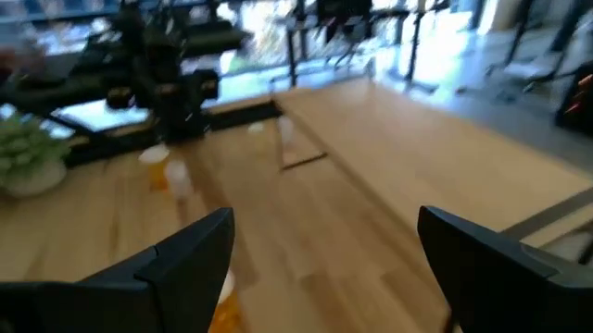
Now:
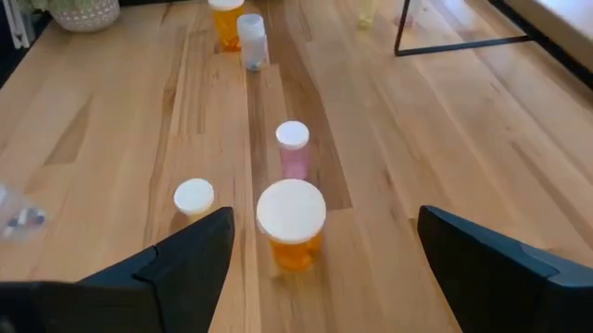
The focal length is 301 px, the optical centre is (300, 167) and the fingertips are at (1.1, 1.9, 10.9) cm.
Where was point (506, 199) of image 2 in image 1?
[361, 253]
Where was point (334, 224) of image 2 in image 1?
[248, 294]
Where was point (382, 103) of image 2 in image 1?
[276, 205]
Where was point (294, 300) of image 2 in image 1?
out of view
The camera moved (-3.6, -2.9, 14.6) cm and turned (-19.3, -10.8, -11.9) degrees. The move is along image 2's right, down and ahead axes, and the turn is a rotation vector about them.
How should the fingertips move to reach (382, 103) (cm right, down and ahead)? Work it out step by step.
Match in image 1: (276, 205)
Lens distortion: small
Without the rotation = (276, 205) rotated by (19.3, 10.8, 11.9) degrees = (336, 103)
Disparity in x = 336 − 382 = -46 px
Pixels from centre = 336 − 300 = 36 px
Depth = (focal length × move right − pixels from centre × move ahead) ÷ disparity = (301 × (-3.6) − 36 × 14.6) ÷ (-46) = (-1083.6 − 525.6) ÷ (-46) = -1609.2 ÷ (-46) = 35.0 cm
Right of the camera = (x − centre x) × depth ÷ focal length = (382 − 300) × 35.0 ÷ 301 = 9.5 cm
Down from the camera = (y − centre y) × depth ÷ focal length = (103 − 167) × 35.0 ÷ 301 = -7.4 cm
Offset = (right, down, depth) − fingertips = (9.5, -7.4, 35.0) − (1.1, 1.9, 10.9) = (8.4, -9.3, 24.1) cm
Between the fingers? no
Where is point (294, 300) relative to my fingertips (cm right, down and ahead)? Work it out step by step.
Match in image 1: out of view, so can't triangulate
Estimated depth ≈ 22.2 cm
Right of the camera = (x − centre x) × depth ÷ focal length = (294 − 300) × 22.2 ÷ 301 = -0.4 cm
Down from the camera = (y − centre y) × depth ÷ focal length = (300 − 167) × 22.2 ÷ 301 = 9.8 cm
Offset = (right, down, depth) − fingertips = (-0.4, 9.8, 22.2) − (1.1, 1.9, 10.9) = (-1.5, 7.9, 11.3) cm
Between the fingers? no
